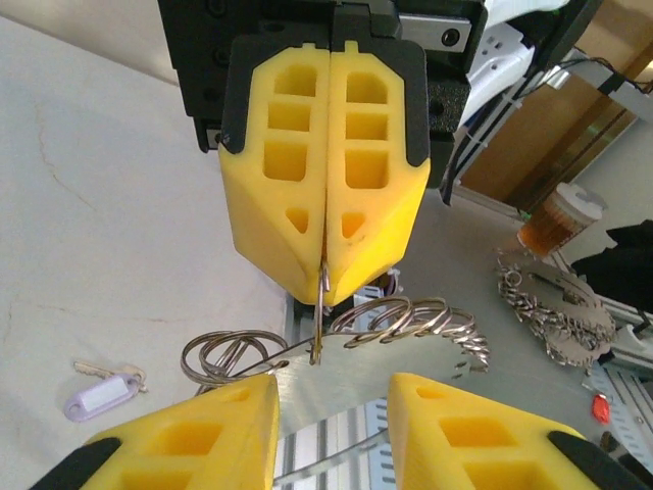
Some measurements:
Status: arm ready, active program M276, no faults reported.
Distance from the jaw tips to the pale lilac tag near (100, 394) along the approach axis, in mm? Leave out the unit.
Answer: 151
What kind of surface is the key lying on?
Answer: A plain, light-coloured worktop.
The pale lilac tag near (100, 394), left or right of the fingertips, and how much, in mm? Leave out the unit. Use signs: + is left.
Answer: +174
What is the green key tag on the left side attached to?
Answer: The key tag on the left is pale lilac rather than green, and it's attached to a key.
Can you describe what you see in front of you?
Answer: Yellow gripper fingers with black edges dominate the view, and the upper pair is holding a small metal piece. Below them is a curved metal plate with many silver rings on it, with a tagged key to the left. On the right are another metal piece with a bunch of rings or chain, a small red tag and a container of amber liquid with a pale lid.
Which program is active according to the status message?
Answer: Program M276.
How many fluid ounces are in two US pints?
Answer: Two US pints contain 32 US fluid ounces.
